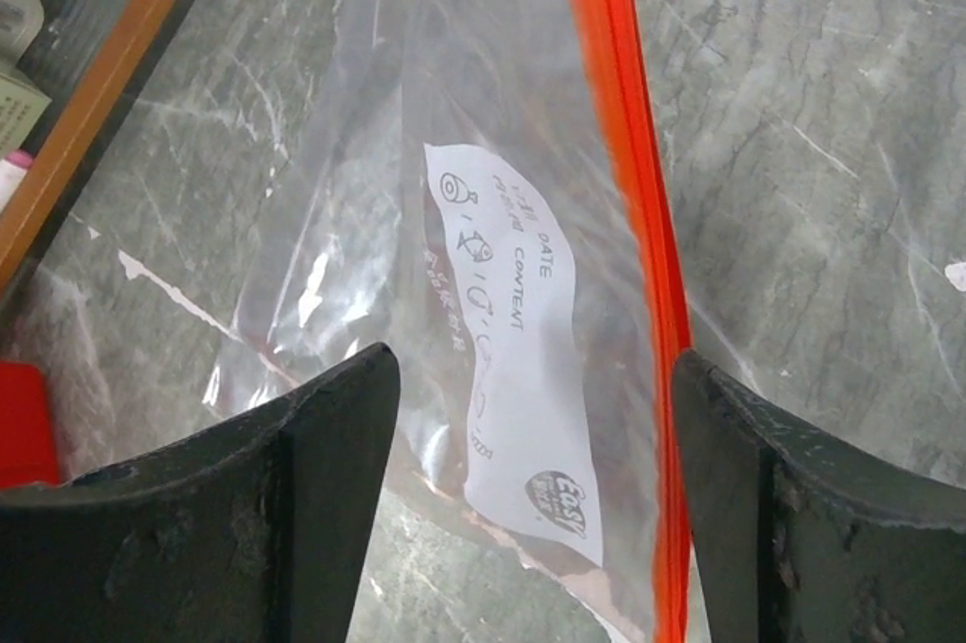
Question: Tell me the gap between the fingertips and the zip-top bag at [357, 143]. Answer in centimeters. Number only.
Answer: 20.7

